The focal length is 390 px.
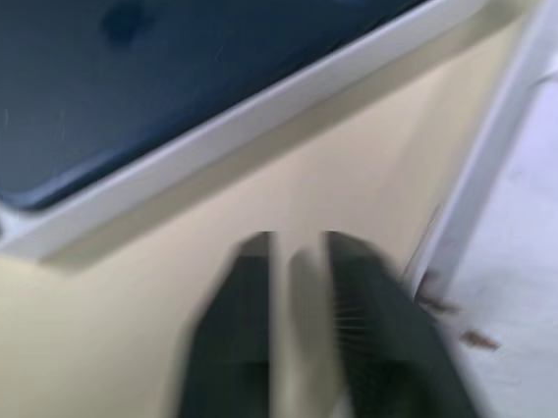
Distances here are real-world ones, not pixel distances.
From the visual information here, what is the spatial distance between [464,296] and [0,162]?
0.13 metres

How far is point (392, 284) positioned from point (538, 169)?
0.07 m

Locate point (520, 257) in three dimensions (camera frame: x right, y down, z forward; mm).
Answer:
(64, 13, 104)

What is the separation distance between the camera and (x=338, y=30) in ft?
0.35

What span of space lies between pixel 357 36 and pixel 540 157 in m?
0.06

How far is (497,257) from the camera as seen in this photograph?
0.10 metres

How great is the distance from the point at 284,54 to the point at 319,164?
3.5cm

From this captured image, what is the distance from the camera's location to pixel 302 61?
0.349 ft

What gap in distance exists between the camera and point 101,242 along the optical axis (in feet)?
0.39

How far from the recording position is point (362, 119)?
12.8cm

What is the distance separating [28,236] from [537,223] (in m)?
0.14

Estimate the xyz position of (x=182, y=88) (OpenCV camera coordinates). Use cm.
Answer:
(-2.6, -3.2, 10.4)

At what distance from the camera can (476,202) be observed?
0.11m

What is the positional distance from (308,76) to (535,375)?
9.9 centimetres

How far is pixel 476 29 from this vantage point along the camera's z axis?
135 millimetres

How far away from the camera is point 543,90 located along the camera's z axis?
4.92 inches

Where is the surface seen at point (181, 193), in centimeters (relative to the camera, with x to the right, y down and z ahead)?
(-3.1, -0.5, 12.2)

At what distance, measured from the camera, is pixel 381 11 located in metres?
0.11
